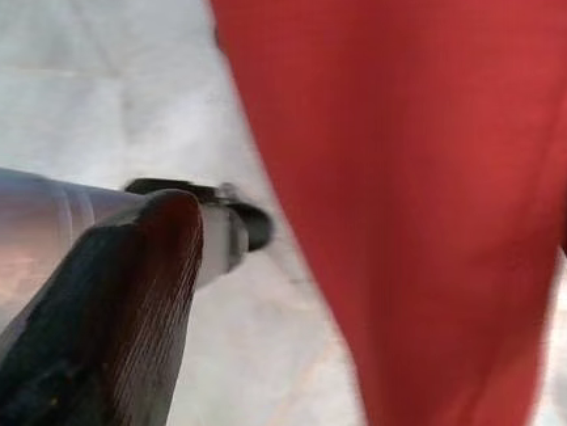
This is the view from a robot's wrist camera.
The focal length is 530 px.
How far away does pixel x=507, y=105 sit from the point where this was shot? 7.8 centimetres
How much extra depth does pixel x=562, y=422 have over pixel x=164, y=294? 59.2 centimetres
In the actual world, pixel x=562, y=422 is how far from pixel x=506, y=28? 74.3 centimetres
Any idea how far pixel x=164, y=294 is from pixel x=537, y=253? 5.9 centimetres
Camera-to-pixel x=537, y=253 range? 8.3 centimetres
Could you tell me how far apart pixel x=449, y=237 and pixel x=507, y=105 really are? 2.3 centimetres
